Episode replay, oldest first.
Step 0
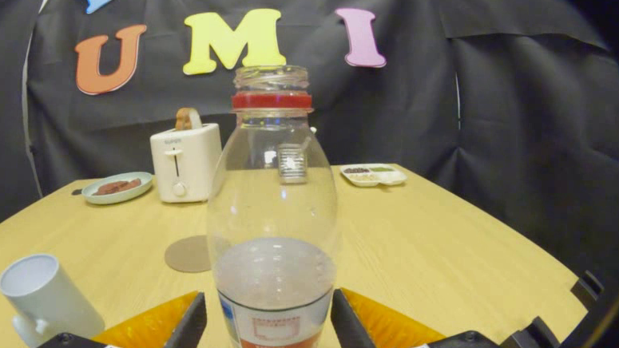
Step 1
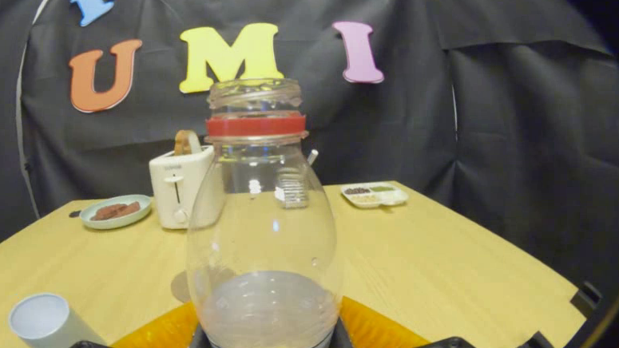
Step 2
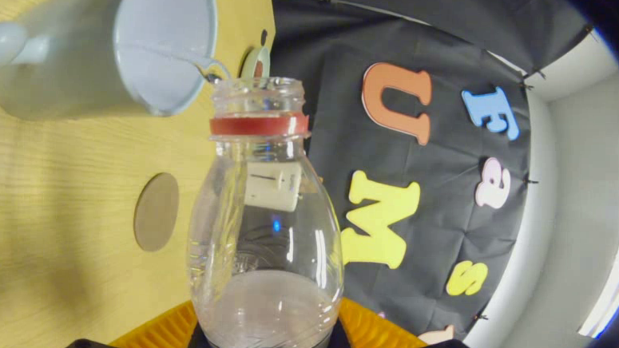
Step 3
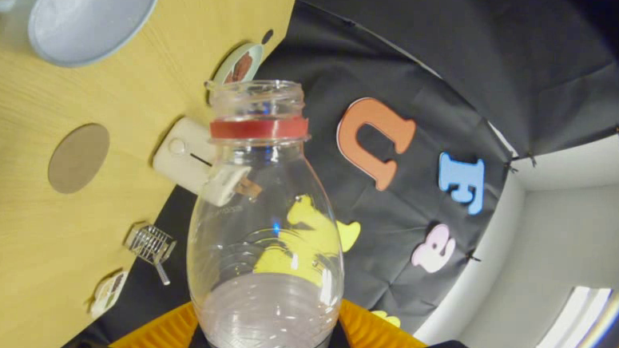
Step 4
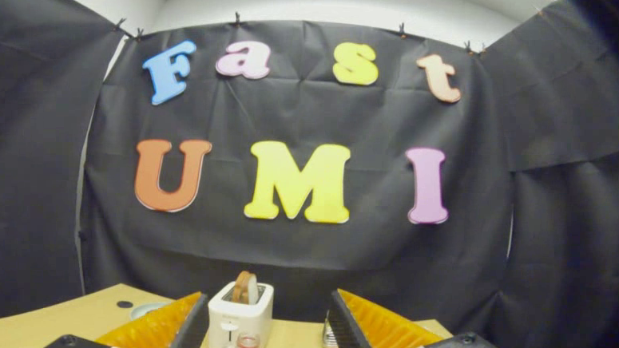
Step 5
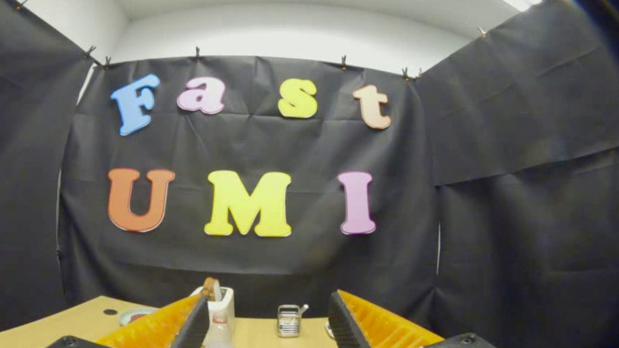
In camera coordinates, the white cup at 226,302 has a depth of 596 millimeters.
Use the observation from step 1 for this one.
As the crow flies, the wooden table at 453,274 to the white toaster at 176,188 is 493 millimeters.
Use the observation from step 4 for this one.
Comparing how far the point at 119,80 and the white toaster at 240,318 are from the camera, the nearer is the white toaster at 240,318.
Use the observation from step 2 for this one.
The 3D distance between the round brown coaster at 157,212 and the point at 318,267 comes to 258 millimeters.
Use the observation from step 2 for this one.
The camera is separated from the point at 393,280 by 903 millimeters.
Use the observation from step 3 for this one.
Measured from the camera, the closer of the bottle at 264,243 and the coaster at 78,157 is the bottle.
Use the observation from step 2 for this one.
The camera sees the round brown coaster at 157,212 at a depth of 269 millimeters.
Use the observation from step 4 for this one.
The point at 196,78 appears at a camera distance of 1043 millimeters.
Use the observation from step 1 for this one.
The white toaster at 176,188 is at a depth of 444 millimeters.
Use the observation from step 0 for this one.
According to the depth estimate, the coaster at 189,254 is 303 millimeters from the camera.
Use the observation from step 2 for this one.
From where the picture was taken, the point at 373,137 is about 905 millimeters away.
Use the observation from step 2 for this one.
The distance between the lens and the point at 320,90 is 868 millimeters.
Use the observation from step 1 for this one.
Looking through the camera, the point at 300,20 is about 801 millimeters away.
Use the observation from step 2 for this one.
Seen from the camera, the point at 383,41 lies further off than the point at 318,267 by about 847 millimeters.
